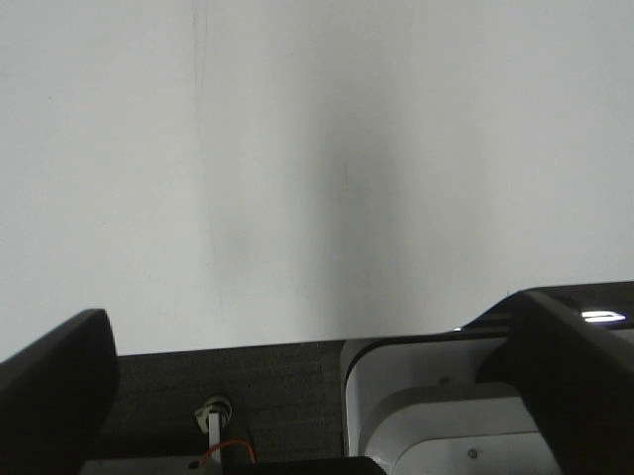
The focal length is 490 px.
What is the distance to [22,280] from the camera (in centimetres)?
27.5

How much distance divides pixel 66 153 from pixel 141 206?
0.05 m

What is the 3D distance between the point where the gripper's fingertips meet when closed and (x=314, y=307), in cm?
15.9

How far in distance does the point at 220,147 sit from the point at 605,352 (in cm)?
22.4

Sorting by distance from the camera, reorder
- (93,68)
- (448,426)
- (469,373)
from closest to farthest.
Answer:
(93,68)
(448,426)
(469,373)

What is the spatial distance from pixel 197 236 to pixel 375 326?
0.11 meters

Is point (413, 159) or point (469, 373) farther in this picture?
point (469, 373)

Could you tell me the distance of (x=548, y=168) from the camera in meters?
0.28

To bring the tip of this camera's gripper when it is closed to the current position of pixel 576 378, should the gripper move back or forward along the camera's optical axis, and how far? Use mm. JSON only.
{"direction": "back", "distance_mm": 26}

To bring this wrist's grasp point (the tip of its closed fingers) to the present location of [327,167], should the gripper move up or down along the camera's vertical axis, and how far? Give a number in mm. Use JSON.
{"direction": "up", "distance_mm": 59}

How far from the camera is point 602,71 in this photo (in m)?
0.28

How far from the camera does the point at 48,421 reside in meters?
0.09

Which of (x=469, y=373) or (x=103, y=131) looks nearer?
(x=103, y=131)

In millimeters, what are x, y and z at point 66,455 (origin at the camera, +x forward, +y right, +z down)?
(99, -50, 48)

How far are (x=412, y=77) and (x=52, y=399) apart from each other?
240 mm

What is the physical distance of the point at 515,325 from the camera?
11.8 centimetres

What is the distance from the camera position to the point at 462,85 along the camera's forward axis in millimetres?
279

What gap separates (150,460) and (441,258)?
1.11 meters

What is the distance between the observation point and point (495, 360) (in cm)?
55.1

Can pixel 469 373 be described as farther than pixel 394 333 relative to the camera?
Yes

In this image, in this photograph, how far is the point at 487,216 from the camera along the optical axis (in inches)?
11.04

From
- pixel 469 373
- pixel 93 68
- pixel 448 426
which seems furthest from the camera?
pixel 469 373

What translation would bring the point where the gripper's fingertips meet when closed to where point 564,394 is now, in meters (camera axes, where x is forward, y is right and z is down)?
(-0.021, 0.050, 0.004)

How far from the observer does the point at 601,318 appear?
28.8cm

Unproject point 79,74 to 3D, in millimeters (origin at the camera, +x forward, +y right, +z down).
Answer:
(273, -130, -78)

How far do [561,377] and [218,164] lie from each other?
0.21m

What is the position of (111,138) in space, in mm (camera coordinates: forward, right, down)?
(274, -113, -43)
